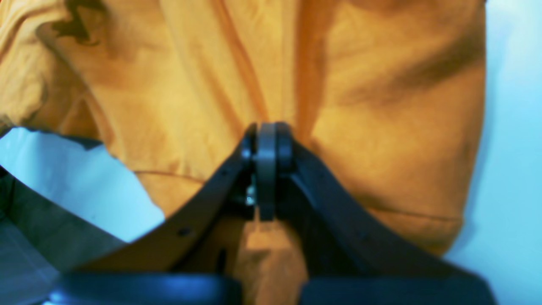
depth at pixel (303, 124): 0.116 meters
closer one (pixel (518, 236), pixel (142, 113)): Pixel (518, 236)
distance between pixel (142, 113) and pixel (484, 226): 0.196 meters
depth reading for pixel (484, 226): 0.092 meters
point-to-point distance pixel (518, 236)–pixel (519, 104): 0.051 meters
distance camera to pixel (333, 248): 0.060 meters
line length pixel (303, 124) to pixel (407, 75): 0.050 meters
